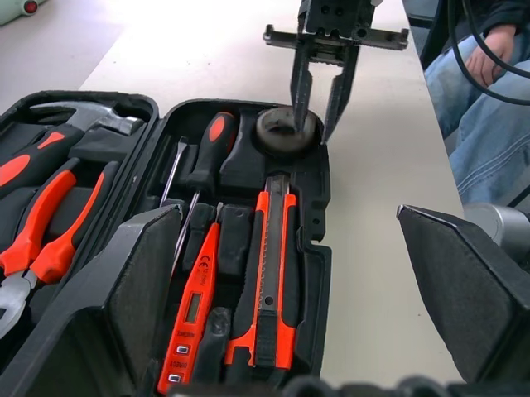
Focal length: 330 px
Let me know the length of the orange-and-black utility knife @ [266, 316]. I need it in centimeters. 11.8
Any idea how wide the orange-and-black utility knife @ [266, 316] is, in centimeters? 3.3
Checking: how far is the orange-and-black utility knife @ [266, 316] from my camera right now, in centimeters? 19.0
how far away is the orange tester screwdriver @ [195, 303] from the camera in this shot
I need it in centimeters. 19.3
